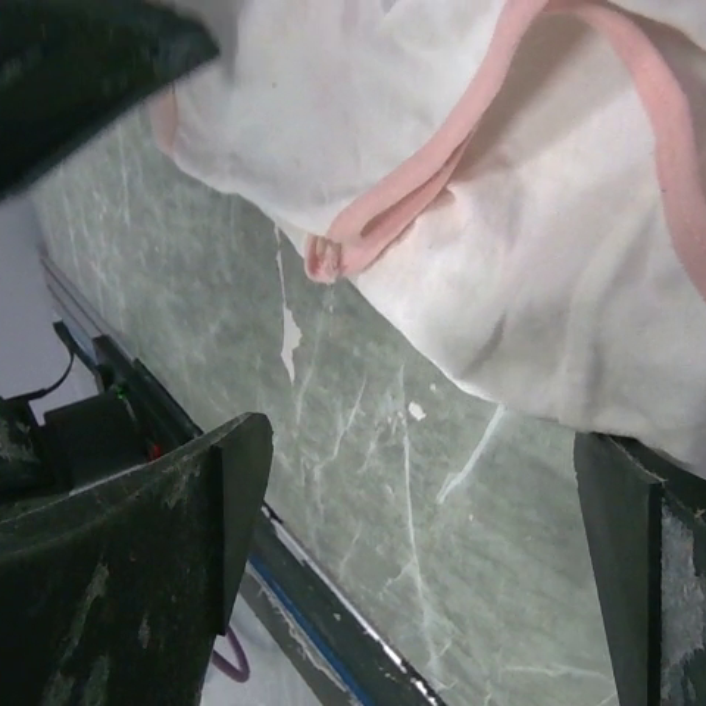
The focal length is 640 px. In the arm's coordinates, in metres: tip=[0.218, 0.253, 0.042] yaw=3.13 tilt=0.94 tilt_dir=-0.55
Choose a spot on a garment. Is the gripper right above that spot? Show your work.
Garment: pixel (521, 161)
Spot straight below the gripper: (518, 388)
Error right in the image ≈ 0.007 m
Error up in the image ≈ 0.060 m
Image right, in the arm's axes = (cos(yaw), sin(yaw)) = (cos(3.13), sin(3.13)) = (-1.000, 0.012)
Image up, in the arm's axes = (-sin(yaw), cos(yaw)) = (-0.012, -1.000)
Move = error right × image right + error up × image up = 0.007 × (-1.000, 0.012) + 0.060 × (-0.012, -1.000) = (-0.008, -0.060) m
New position = tip + move = (0.218, 0.253) + (-0.008, -0.060) = (0.210, 0.193) m
Length of the move = √((-0.008)² + (-0.060)²) = 0.061 m
Lined up (within 0.02 m)? 0.061 ≥ 0.02, so no
